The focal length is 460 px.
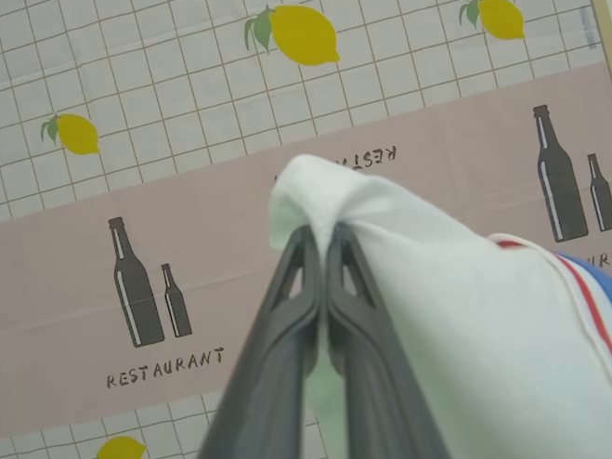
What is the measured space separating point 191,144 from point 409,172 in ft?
0.975

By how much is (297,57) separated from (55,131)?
35.2cm

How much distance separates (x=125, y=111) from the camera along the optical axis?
1.992 feet

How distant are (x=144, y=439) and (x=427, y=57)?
26.02 inches

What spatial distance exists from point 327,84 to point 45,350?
1.792 ft

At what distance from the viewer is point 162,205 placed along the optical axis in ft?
2.023

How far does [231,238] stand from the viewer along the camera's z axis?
61.7 centimetres

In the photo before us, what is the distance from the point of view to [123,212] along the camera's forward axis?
2.031 feet

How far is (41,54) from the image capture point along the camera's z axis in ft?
1.981

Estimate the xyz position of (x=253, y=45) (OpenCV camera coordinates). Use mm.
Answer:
(-71, -249, 595)

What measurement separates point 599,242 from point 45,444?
0.828 metres

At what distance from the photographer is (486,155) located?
1.963ft

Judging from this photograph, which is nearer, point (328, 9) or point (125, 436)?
point (328, 9)

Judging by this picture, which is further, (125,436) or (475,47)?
(125,436)

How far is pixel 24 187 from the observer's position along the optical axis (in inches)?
24.43

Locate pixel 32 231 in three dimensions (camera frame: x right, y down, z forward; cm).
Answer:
(-38.7, 0.3, 62.5)

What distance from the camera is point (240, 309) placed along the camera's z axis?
2.050 ft

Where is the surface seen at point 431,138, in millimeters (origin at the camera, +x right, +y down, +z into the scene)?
(167, -123, 599)

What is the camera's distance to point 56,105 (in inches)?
23.99

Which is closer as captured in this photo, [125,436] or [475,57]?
[475,57]

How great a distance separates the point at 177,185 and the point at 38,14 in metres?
0.309
